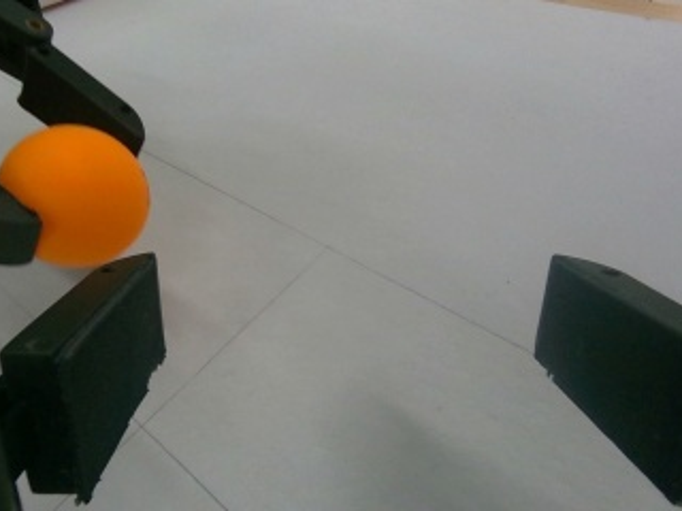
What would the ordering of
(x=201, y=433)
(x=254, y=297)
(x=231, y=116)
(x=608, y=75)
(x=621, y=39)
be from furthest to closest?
(x=621, y=39) → (x=608, y=75) → (x=231, y=116) → (x=254, y=297) → (x=201, y=433)

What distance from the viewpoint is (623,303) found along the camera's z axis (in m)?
0.072

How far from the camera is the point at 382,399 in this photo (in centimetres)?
14.1

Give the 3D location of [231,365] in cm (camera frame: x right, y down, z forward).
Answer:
(-3.6, 3.6, 14.9)

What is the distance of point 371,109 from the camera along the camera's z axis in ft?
0.838

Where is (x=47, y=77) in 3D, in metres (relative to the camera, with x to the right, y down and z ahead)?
(-0.088, -0.053, 0.131)

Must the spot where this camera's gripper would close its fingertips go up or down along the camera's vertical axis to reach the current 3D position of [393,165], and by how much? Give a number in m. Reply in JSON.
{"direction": "up", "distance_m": 0.049}

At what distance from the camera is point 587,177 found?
0.213 m

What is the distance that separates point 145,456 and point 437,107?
21.7cm

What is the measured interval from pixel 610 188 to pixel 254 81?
200 mm

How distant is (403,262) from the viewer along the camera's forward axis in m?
0.179

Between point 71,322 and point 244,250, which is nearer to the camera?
point 71,322

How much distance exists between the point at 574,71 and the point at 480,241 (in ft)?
0.533

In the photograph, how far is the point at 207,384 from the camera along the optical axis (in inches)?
5.69

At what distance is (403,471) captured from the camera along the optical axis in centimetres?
12.7

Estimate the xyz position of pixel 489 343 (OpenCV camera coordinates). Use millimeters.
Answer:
(48, 29, 155)

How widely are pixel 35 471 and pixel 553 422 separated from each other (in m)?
0.129

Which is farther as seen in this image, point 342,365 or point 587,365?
point 342,365

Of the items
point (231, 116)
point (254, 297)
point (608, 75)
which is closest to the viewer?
point (254, 297)

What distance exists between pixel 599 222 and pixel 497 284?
0.189ft

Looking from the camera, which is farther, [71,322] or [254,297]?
[254,297]

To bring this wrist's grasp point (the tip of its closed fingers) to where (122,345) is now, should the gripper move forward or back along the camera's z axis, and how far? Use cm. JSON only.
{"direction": "back", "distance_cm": 4.1}

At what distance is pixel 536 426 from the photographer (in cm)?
13.6

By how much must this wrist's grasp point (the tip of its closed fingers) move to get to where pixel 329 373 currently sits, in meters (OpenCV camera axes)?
(-0.004, 0.031, 0.034)

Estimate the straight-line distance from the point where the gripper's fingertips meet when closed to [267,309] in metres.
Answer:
0.060

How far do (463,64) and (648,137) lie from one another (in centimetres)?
10.9

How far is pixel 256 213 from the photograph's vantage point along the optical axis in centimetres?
19.9
